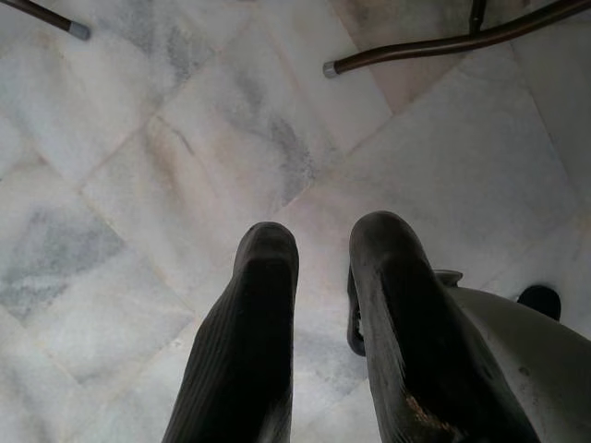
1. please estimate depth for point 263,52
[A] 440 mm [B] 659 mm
B
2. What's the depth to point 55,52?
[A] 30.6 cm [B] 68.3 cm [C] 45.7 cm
B
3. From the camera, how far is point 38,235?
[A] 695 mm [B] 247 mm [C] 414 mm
A
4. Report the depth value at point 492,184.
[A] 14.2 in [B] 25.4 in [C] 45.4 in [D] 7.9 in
B
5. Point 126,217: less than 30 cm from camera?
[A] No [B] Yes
A
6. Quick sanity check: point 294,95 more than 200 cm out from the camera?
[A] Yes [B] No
B
